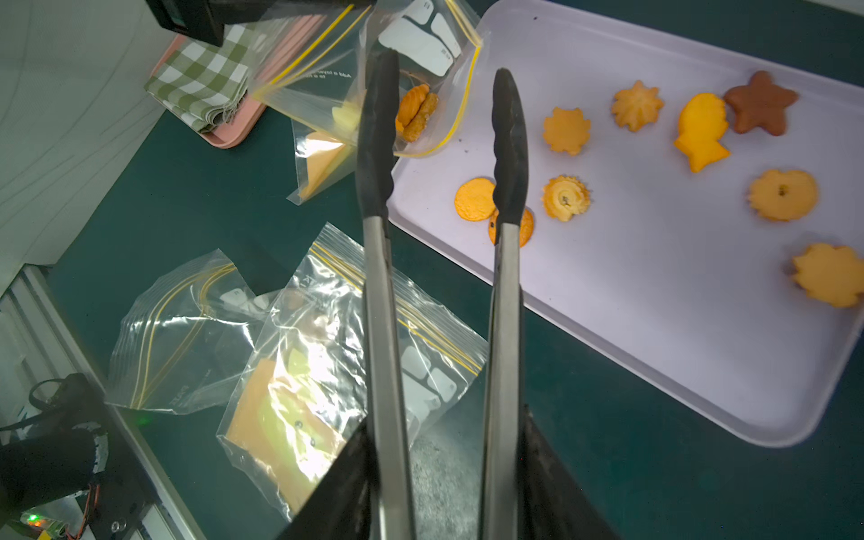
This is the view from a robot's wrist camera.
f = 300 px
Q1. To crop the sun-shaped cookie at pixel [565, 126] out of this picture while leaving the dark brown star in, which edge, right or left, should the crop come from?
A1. left

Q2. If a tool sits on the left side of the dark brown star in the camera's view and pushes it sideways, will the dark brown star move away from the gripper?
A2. yes

